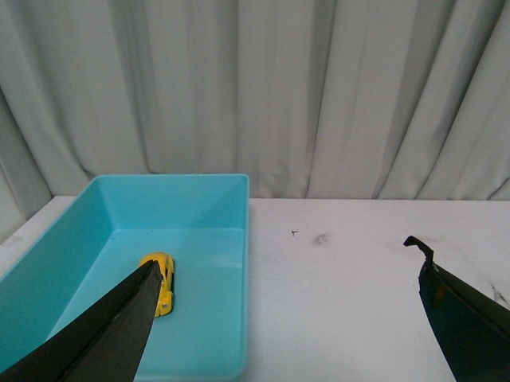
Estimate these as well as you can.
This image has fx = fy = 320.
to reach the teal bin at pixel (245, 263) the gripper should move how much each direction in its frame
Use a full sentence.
To touch the teal bin at pixel (245, 263), the robot must shift its gripper 1.8 centimetres to the left, 16.3 centimetres down and 18.0 centimetres forward.

